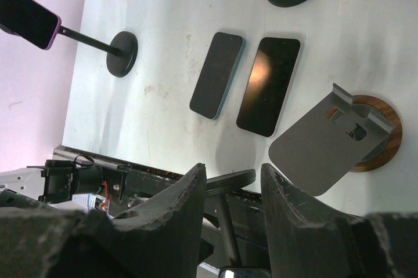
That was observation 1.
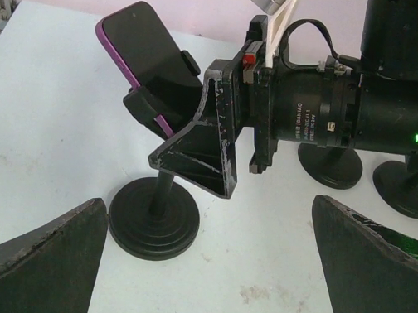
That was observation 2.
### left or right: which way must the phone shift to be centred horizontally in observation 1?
Left

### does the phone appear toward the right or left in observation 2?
Left

